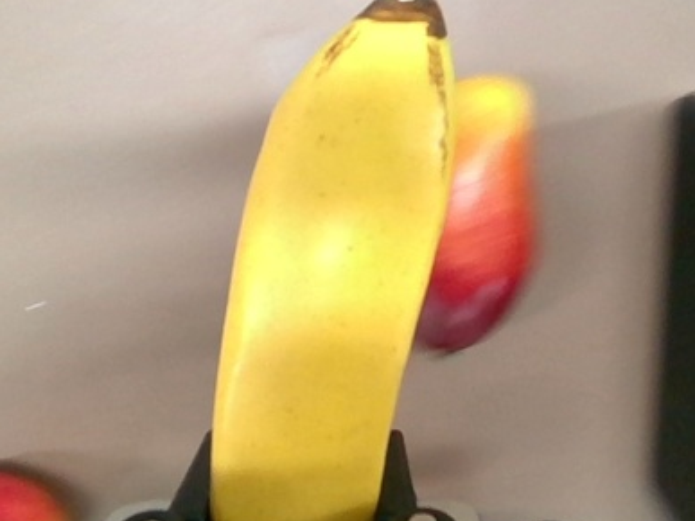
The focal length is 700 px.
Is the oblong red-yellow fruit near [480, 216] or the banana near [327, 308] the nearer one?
The banana
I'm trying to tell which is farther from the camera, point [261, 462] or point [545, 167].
Point [545, 167]
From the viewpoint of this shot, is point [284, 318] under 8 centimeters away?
No
